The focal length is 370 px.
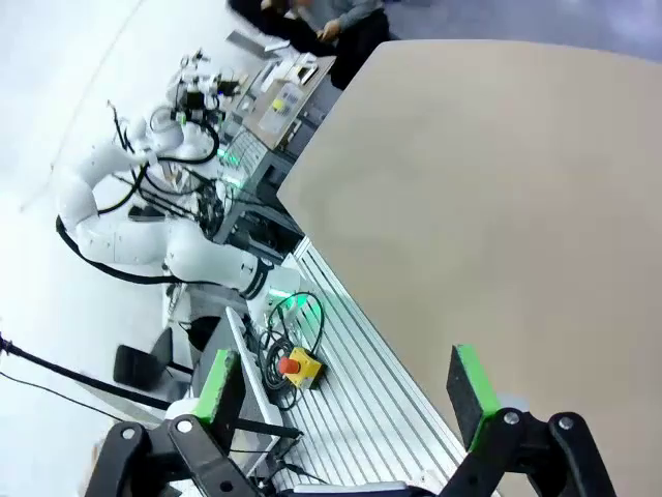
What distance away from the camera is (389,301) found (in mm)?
600

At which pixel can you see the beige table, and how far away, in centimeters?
(495, 207), 50.7 centimeters

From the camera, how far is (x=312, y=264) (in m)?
1.112

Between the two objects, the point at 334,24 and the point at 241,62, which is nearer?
the point at 334,24

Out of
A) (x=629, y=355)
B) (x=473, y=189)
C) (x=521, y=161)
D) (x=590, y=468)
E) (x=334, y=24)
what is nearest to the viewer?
(x=590, y=468)

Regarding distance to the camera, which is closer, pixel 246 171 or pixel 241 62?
pixel 246 171

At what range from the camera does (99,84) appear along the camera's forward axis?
2779 millimetres

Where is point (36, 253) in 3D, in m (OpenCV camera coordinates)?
(-2.917, -0.024, 2.865)

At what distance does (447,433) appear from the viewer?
56.5 cm

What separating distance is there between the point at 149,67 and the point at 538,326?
143.59 inches

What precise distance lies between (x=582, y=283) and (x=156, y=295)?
4.077 m

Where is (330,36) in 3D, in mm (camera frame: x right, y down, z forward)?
(-14, -1347, 2035)

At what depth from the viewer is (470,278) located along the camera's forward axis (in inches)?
19.61

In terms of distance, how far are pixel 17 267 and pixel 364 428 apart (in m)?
3.549

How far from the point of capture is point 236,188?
2050 millimetres

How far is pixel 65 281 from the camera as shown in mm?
2973

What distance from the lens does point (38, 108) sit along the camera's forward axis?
103.75 inches

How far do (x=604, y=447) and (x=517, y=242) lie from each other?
284 millimetres
